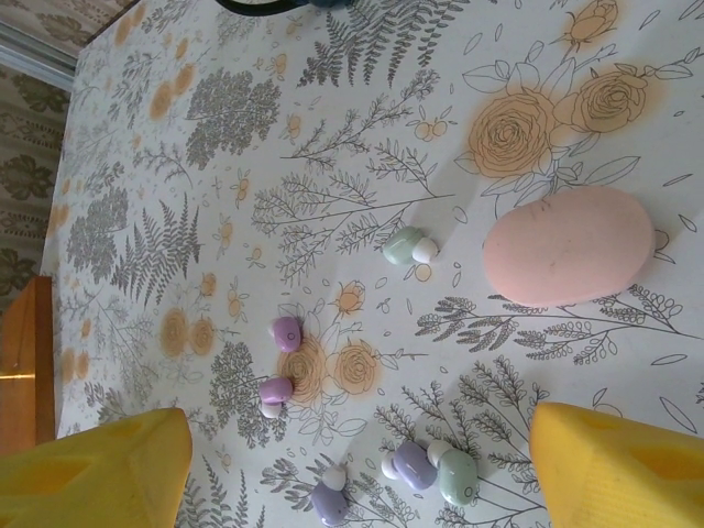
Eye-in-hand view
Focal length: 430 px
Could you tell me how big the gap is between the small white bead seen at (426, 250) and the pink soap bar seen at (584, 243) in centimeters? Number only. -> 3.3
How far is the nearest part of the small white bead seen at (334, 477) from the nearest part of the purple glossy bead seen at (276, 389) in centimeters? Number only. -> 4.7
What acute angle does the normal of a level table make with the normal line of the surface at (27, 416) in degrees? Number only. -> 1
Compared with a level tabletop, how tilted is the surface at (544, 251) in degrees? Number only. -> 9
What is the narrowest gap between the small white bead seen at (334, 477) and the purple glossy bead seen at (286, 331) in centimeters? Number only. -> 6.7
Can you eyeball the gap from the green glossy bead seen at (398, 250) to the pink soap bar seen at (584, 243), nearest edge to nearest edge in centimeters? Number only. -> 3.9
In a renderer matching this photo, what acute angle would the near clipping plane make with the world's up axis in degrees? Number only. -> 51
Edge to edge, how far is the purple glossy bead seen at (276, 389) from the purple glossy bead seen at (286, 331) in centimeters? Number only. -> 1.6
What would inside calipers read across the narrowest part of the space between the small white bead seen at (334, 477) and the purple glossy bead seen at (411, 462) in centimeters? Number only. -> 3.9
